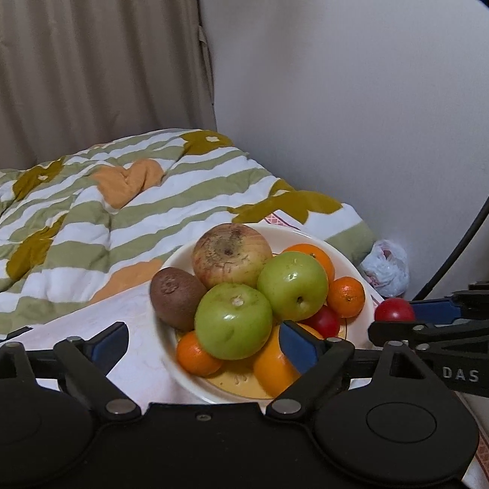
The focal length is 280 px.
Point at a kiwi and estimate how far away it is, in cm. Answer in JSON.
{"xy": [175, 297], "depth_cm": 20.3}
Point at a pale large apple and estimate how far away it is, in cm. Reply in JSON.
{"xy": [231, 256], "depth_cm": 22.9}
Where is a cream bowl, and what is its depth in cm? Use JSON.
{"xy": [348, 266], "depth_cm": 25.0}
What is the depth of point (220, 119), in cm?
117.7
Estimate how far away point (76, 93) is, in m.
0.962
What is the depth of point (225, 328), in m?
0.172
